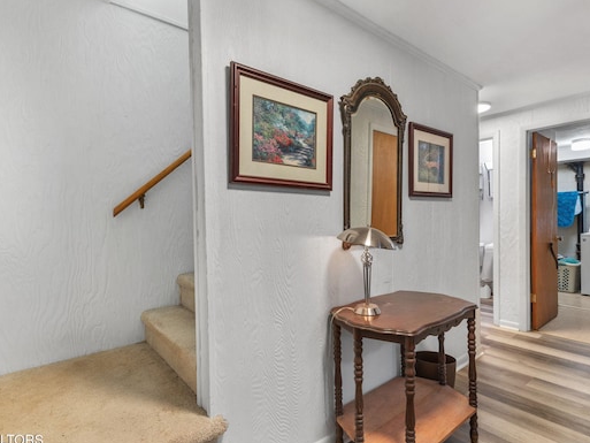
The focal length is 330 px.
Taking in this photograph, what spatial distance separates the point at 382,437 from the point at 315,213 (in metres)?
1.12

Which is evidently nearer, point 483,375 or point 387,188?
point 387,188

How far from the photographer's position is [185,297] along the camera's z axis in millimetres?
2187

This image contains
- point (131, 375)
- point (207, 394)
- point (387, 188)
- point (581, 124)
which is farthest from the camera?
point (581, 124)

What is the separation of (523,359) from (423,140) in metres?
2.11

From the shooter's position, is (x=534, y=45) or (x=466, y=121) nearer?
(x=534, y=45)

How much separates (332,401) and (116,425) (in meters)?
1.01

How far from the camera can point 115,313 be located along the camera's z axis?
204cm

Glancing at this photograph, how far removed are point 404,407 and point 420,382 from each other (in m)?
0.33

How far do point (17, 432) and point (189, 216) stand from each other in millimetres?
1357

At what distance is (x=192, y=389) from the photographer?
157cm

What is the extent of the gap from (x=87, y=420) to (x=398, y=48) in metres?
2.56

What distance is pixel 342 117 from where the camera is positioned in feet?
5.91

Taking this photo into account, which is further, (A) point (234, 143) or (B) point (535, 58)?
(B) point (535, 58)

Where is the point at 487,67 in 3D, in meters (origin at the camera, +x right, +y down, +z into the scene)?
(1.49, -1.19, 2.47)

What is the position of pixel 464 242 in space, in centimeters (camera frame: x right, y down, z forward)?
(143, 17, 272)

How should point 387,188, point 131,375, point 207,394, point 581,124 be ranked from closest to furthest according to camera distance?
point 207,394
point 131,375
point 387,188
point 581,124

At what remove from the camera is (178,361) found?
66.2 inches

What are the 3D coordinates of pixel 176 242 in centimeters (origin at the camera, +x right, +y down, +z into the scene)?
(-80, 14, 228)

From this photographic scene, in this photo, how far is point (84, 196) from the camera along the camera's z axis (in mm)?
1934

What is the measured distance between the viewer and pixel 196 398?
1.49m

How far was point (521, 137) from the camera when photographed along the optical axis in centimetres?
341

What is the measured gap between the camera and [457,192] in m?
2.65
